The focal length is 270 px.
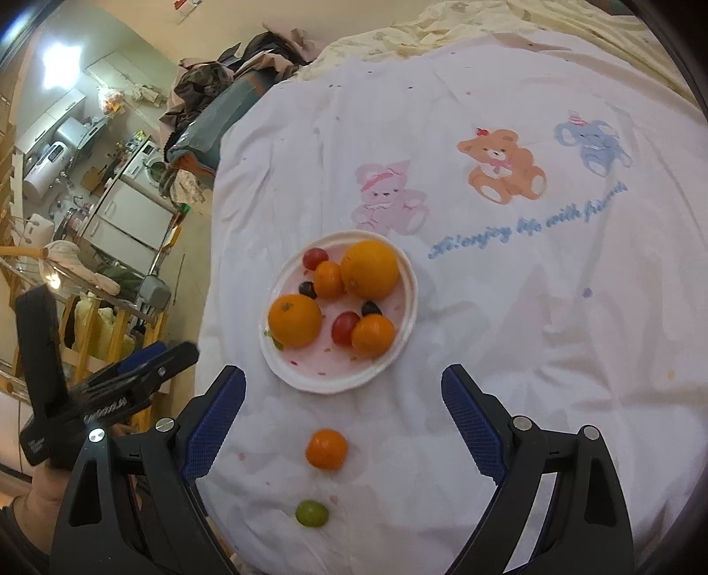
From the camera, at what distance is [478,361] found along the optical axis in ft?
0.699

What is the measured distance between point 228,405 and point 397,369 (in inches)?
7.54

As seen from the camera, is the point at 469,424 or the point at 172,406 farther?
the point at 172,406

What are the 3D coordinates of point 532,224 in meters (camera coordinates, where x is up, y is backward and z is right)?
(0.074, -0.233, 0.202)

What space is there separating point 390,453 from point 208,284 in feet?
4.899

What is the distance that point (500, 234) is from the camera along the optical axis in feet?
0.817

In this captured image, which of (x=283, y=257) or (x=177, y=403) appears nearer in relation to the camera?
(x=283, y=257)

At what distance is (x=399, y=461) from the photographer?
20.9cm

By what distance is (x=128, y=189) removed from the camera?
6.050 feet

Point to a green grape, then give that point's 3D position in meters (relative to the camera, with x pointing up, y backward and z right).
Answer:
(312, 513), at (-0.208, -0.196, -0.029)

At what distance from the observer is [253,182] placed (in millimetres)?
504

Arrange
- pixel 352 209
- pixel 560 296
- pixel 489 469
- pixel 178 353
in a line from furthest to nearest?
pixel 352 209 > pixel 560 296 > pixel 178 353 > pixel 489 469

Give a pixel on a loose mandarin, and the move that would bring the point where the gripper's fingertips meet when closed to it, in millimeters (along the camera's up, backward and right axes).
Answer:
[326,449], offset (-108, -95, -16)

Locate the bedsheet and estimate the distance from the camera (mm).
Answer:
(531, 310), 208 mm

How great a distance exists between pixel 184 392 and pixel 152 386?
1342 mm

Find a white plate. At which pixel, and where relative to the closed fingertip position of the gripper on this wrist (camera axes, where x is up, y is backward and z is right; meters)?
(330, 383), offset (-0.054, -0.138, -0.014)

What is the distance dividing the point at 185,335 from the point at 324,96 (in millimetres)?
1406

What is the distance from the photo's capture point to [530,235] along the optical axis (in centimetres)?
23.1

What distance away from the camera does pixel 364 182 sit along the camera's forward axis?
384 millimetres

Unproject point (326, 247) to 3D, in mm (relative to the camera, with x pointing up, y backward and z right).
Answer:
(61, -350, -22)

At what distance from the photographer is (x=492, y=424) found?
2.73 inches
